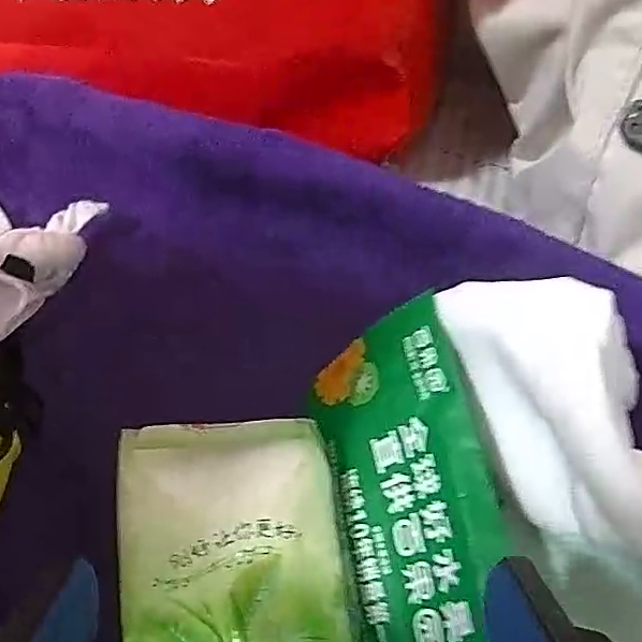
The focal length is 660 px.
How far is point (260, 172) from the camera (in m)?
0.225
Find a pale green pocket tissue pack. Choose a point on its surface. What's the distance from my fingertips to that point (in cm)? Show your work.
Where the fingertips would meet: pixel (295, 574), depth ≈ 12.9 cm
Pale green pocket tissue pack: pixel (237, 618), depth ≈ 14.9 cm
Forward = object depth − fingertip depth = 14.9 − 12.9 = 2.0 cm
Right of the fingertips ≈ -1.3 cm
Down from the fingertips ≈ 1.7 cm
Total distance = √(forward² + right² + down²) = √(2.0² + (-1.3)² + 1.7²) = 2.9 cm
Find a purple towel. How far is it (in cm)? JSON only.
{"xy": [237, 254], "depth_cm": 23.2}
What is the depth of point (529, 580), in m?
0.097
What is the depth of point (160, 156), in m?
0.236
